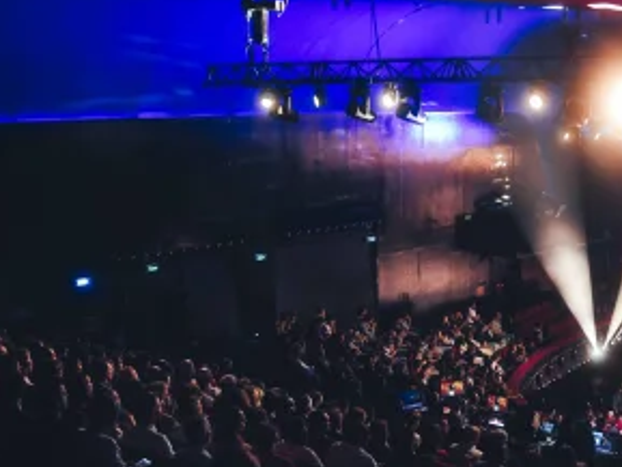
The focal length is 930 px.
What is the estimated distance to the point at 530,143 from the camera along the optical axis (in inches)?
871

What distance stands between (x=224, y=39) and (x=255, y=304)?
4.66m

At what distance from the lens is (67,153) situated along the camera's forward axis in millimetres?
14849

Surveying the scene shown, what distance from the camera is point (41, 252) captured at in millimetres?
14542

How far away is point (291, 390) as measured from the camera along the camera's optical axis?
14345 millimetres

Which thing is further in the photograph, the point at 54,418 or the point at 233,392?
the point at 233,392

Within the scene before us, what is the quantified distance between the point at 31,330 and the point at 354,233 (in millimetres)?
6762

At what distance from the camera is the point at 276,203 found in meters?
17.6

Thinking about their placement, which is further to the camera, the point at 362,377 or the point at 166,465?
the point at 362,377

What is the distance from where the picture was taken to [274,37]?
16.9 meters

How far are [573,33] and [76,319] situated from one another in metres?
11.8

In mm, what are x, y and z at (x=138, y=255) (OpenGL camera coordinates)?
(-2713, -378, -15598)

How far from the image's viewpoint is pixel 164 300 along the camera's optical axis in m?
15.9

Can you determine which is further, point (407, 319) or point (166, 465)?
point (407, 319)

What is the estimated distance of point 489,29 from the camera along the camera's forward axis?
1960cm

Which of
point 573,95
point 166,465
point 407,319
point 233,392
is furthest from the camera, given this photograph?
point 407,319

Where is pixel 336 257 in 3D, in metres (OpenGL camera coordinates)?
(0.53, -0.47, -18.52)

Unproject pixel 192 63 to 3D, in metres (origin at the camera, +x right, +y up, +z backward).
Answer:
(-1.94, 2.85, -16.70)

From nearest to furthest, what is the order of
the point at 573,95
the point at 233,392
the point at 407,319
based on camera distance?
the point at 233,392 < the point at 573,95 < the point at 407,319

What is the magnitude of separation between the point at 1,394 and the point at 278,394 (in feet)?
12.0

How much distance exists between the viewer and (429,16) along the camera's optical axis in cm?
1808

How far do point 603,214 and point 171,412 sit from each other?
16.4 m

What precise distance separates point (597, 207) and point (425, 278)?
17.7ft
